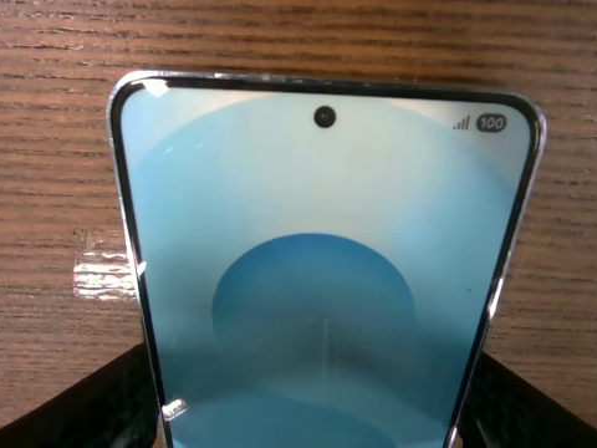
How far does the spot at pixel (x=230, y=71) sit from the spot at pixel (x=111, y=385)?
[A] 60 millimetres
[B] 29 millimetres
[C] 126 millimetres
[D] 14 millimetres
[A]
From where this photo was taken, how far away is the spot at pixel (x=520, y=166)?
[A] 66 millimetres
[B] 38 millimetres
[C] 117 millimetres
[A]
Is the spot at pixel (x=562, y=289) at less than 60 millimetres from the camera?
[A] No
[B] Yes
[A]
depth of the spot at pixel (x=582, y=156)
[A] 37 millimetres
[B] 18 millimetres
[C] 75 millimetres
[C]
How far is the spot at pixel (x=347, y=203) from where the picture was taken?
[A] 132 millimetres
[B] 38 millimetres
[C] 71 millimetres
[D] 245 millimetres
[C]
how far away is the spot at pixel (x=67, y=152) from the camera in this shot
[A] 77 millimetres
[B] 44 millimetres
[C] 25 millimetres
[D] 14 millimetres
[A]
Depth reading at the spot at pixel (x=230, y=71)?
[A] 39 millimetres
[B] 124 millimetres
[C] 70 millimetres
[C]
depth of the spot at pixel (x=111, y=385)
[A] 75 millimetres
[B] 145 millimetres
[A]
